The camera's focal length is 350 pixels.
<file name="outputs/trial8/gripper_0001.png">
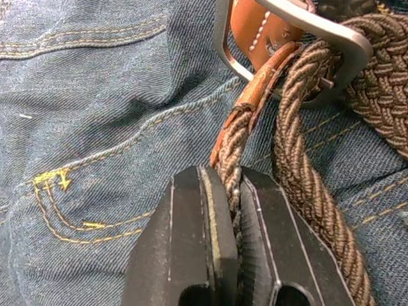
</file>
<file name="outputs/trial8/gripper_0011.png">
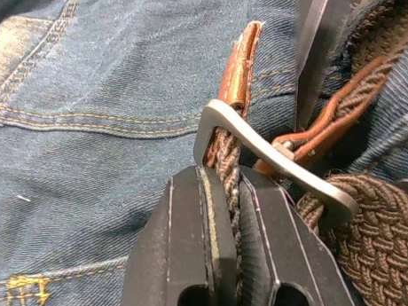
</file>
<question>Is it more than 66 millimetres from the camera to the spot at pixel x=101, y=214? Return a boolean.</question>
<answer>true</answer>
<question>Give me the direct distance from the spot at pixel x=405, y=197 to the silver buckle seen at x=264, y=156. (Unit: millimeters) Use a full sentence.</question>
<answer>distance from the spot at pixel x=405, y=197 to the silver buckle seen at x=264, y=156 is roughly 37 millimetres</answer>
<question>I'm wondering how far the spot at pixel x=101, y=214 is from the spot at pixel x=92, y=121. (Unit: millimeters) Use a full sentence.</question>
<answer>The direct distance between the spot at pixel x=92, y=121 and the spot at pixel x=101, y=214 works out to 47 millimetres.</answer>
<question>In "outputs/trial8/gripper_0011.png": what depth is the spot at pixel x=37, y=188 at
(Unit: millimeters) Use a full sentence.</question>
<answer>The camera sees the spot at pixel x=37, y=188 at a depth of 143 millimetres.</answer>
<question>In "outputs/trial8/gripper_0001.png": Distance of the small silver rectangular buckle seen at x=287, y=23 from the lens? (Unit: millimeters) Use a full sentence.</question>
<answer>The small silver rectangular buckle seen at x=287, y=23 appears at a camera distance of 89 millimetres.</answer>
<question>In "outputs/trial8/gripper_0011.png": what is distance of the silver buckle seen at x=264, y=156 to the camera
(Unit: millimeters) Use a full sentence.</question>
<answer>The silver buckle seen at x=264, y=156 sits 80 millimetres from the camera.</answer>
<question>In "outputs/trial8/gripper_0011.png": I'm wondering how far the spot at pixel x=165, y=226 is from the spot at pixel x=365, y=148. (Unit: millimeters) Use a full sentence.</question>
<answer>Going straight from the spot at pixel x=365, y=148 to the spot at pixel x=165, y=226 covers 63 millimetres.</answer>
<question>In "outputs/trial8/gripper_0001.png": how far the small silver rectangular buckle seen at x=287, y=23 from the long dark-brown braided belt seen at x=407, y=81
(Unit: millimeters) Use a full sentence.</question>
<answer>The distance of the small silver rectangular buckle seen at x=287, y=23 from the long dark-brown braided belt seen at x=407, y=81 is about 33 millimetres.</answer>
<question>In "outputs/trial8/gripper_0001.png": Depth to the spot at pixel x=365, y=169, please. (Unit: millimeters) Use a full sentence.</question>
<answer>The distance from the camera to the spot at pixel x=365, y=169 is 100 millimetres.</answer>
